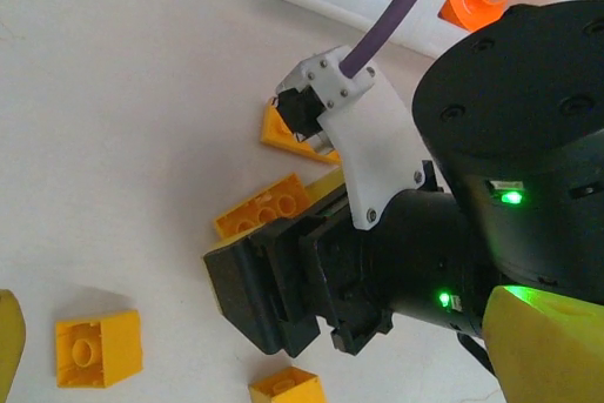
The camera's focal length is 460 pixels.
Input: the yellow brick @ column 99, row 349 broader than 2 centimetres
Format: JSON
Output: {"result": true}
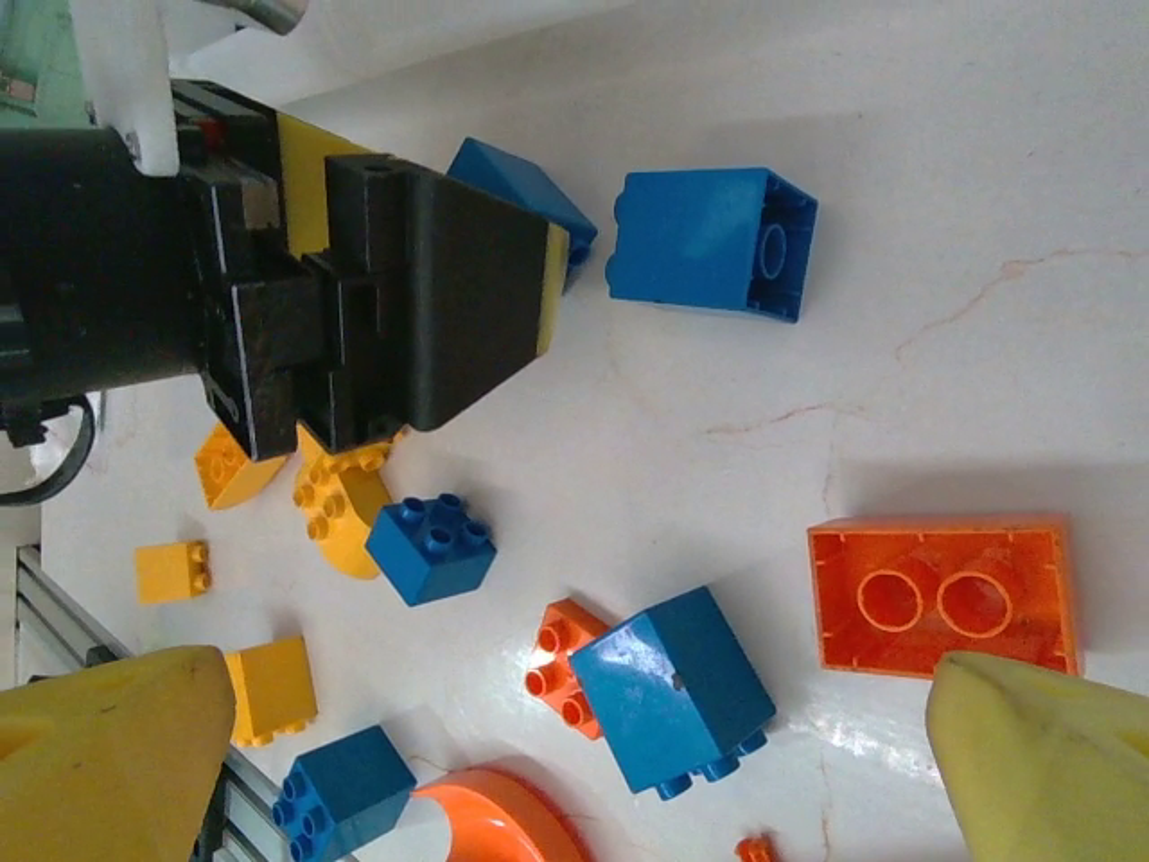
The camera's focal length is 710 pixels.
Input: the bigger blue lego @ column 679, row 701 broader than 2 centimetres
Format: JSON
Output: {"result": true}
